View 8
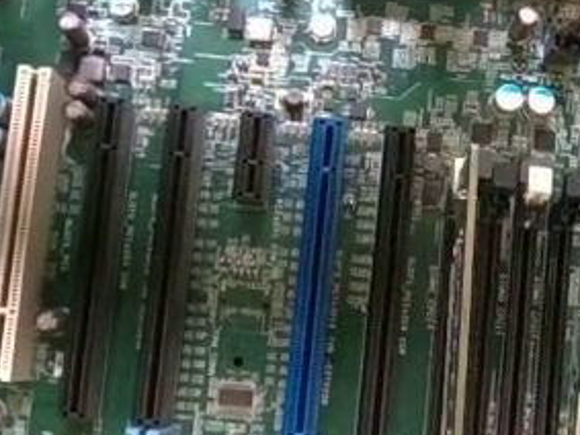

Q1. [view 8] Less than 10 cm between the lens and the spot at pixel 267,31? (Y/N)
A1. N

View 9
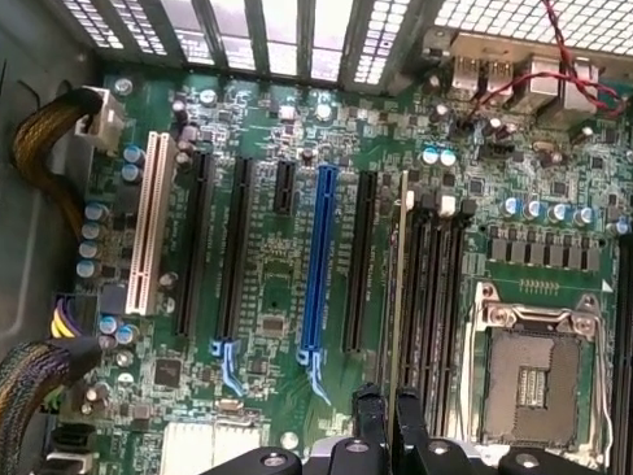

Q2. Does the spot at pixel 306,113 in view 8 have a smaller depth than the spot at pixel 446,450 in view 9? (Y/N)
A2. N

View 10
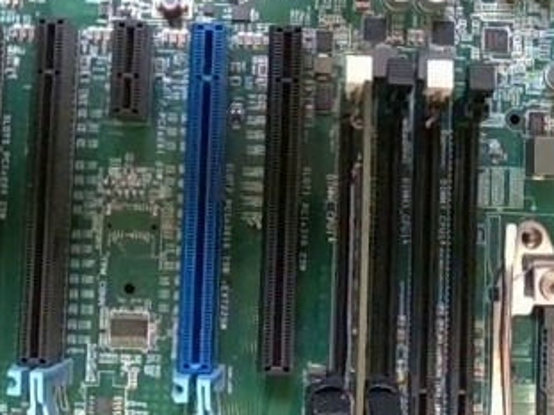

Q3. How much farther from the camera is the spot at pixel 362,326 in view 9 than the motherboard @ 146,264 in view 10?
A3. 6.4 cm

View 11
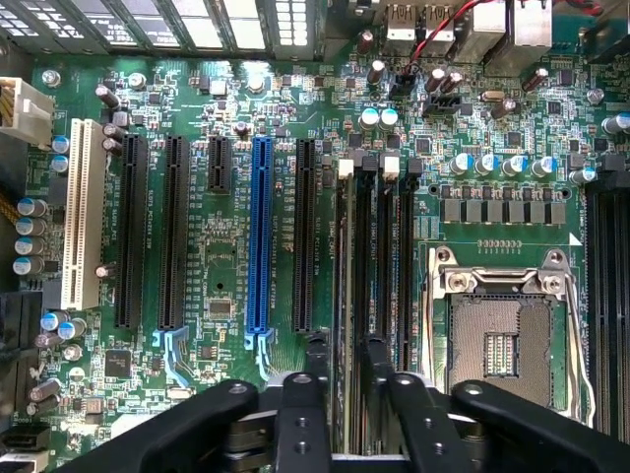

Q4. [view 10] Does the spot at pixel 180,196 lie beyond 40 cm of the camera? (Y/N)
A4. N

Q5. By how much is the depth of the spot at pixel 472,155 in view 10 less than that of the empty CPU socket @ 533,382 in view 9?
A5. 6.7 cm

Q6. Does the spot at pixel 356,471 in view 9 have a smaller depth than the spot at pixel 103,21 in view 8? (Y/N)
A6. Y

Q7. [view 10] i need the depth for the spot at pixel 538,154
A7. 18.4 cm

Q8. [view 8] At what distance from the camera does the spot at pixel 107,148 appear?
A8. 23.1 cm

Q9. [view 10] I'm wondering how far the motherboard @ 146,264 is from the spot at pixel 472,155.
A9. 9.1 cm

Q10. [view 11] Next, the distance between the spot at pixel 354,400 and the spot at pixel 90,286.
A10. 13.2 cm

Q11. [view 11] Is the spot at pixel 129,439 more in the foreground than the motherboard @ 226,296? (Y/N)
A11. Y

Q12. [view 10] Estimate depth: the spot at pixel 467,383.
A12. 18.1 cm

